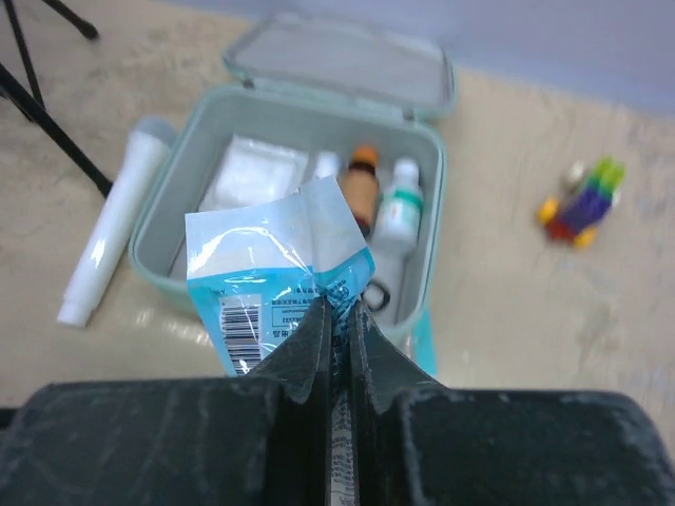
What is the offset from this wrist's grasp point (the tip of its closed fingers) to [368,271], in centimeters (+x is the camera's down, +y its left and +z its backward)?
(-1.4, -1.0, -0.1)

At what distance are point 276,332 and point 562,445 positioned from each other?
12.8 centimetres

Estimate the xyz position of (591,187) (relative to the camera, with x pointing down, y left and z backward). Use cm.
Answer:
(-7.5, -25.3, -42.4)

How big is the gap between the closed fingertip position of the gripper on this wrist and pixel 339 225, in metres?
0.03

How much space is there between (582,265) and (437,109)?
9.40 inches

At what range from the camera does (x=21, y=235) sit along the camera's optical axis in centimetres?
43.8

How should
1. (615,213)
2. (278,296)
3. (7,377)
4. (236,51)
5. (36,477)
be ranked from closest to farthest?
(36,477) < (278,296) < (7,377) < (236,51) < (615,213)

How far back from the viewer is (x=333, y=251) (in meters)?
0.15

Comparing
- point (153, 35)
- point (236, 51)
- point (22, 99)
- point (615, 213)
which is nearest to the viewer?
point (22, 99)

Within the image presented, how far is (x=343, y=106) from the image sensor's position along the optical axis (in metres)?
0.42

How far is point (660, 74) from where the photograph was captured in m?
0.53

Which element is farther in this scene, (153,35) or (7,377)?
(153,35)

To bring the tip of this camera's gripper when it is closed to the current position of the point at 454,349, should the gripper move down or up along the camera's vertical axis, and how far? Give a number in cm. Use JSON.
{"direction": "down", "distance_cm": 7.3}

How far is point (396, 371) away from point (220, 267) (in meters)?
0.10

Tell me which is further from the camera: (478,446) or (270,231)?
(270,231)

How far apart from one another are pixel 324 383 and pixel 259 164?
40.9cm

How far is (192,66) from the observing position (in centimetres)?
53.1

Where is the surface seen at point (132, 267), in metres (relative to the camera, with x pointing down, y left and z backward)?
(0.008, 0.224, -0.432)

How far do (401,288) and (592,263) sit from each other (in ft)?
0.74

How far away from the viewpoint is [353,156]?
45.1 centimetres

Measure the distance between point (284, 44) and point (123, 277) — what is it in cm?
31.8

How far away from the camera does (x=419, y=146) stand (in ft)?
1.42

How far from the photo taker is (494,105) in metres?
0.54

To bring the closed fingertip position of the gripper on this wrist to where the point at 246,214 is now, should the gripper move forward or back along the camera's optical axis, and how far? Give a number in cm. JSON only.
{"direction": "forward", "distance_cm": 1.9}

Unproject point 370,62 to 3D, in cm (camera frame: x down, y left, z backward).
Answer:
(-23.3, -2.9, -48.8)

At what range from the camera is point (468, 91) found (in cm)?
54.3
